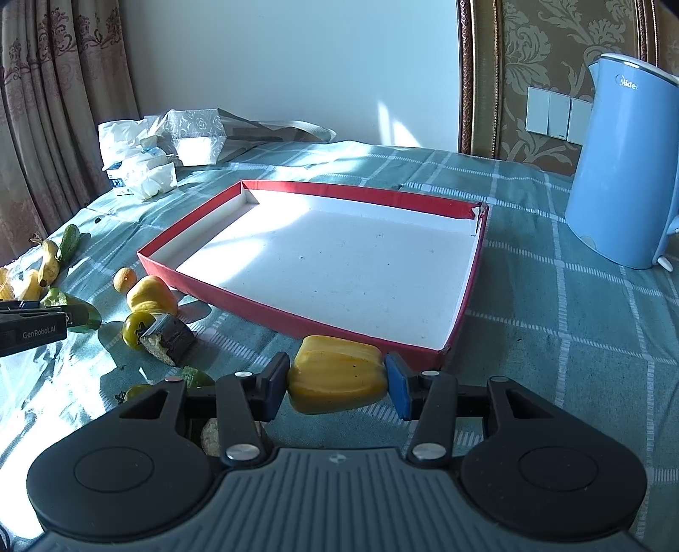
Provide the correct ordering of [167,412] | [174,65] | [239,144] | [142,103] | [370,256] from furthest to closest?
1. [142,103]
2. [174,65]
3. [239,144]
4. [370,256]
5. [167,412]

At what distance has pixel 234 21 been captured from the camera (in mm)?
644

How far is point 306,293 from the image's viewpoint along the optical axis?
267 millimetres

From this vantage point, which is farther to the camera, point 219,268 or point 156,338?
point 219,268

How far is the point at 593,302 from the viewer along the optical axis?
220mm

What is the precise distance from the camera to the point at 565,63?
0.350 meters

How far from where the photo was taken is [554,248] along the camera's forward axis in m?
0.286

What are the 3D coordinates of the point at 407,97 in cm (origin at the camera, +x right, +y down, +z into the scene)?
(16.1, -41.8, 62.0)

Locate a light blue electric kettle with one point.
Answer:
[619, 169]

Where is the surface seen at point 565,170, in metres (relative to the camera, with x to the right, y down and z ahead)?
(0.450, -0.221, 0.476)

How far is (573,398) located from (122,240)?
56.1 cm

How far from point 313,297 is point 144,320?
0.146 meters

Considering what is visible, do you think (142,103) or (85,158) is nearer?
(85,158)

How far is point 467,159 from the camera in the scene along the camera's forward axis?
1.619 ft

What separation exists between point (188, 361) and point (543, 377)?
264 mm

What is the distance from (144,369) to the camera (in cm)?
22.2

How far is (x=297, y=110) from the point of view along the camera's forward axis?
76.7 cm

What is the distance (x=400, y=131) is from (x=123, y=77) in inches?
45.21
